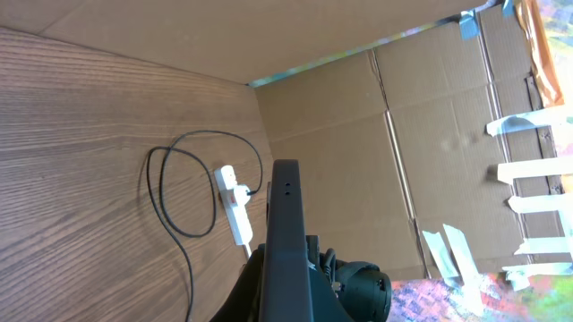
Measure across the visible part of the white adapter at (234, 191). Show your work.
Real size ≈ 20.6 cm
Opposite edges: (226, 165), (249, 239)
Size in the image = sqrt((249 - 226)^2 + (239 - 165)^2) = 77 px
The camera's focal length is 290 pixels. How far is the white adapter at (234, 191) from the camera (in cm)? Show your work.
Depth = focal length * real size / size in the image = 290 * 20.6 / 77 = 77.6 cm
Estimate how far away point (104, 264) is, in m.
0.423
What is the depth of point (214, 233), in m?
0.680
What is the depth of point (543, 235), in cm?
89.2
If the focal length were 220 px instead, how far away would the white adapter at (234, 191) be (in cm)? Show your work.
Depth = focal length * real size / size in the image = 220 * 20.6 / 77 = 58.9 cm
